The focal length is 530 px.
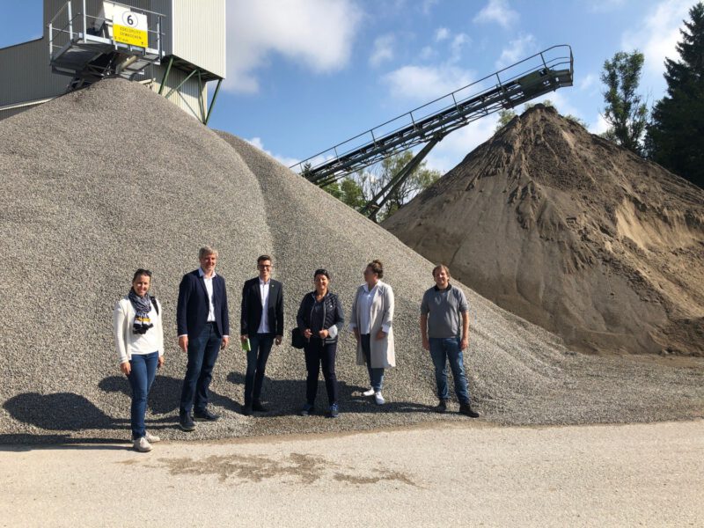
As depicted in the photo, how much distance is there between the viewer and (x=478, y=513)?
4.00 m

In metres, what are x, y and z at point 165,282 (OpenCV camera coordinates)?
(-3.05, 0.31, 8.70)

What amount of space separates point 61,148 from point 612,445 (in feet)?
39.2

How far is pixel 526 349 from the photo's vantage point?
11609 mm

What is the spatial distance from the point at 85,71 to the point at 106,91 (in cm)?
327

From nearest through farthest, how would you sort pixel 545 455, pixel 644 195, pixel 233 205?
pixel 545 455
pixel 233 205
pixel 644 195

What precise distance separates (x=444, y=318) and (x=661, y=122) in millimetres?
30587

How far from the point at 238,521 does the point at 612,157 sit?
70.7 feet

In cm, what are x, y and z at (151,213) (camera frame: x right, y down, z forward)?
(-388, -98, 1031)

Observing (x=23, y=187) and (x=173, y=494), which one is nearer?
(x=173, y=494)

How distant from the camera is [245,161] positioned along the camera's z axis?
1446cm

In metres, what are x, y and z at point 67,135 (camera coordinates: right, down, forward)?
(-6.62, -3.00, 12.37)

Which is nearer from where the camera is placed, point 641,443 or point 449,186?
point 641,443

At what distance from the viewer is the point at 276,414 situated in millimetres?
6852

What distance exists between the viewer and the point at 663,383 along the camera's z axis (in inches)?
373

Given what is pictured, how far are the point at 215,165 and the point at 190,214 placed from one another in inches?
107

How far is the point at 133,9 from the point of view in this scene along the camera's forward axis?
56.3 ft

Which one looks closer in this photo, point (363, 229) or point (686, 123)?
point (363, 229)

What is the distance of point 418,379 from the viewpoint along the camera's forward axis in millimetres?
7961

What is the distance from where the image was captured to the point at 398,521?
153 inches

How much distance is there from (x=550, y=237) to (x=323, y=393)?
41.1 ft

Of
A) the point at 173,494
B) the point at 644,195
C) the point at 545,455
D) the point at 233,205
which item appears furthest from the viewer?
the point at 644,195

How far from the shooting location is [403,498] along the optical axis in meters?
4.30
